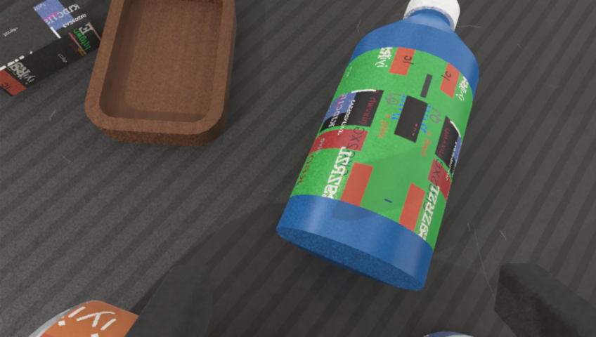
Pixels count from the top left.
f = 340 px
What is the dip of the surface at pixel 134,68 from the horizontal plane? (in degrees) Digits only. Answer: 0
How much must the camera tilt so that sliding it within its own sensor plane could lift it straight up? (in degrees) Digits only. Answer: 70
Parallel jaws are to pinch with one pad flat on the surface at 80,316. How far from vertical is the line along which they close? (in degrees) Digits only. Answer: 65
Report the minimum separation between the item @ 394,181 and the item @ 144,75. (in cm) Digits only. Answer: 5.5
